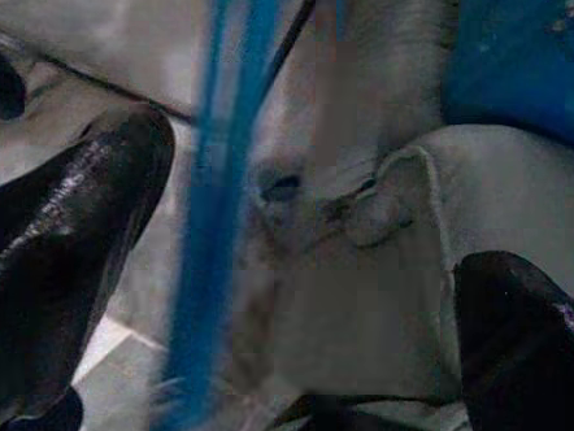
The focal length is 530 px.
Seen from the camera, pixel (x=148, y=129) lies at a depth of 3.4 inches.
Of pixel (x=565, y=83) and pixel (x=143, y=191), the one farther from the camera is pixel (x=565, y=83).
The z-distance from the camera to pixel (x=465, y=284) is 3.9 inches.
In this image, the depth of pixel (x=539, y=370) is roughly 3.1 inches.
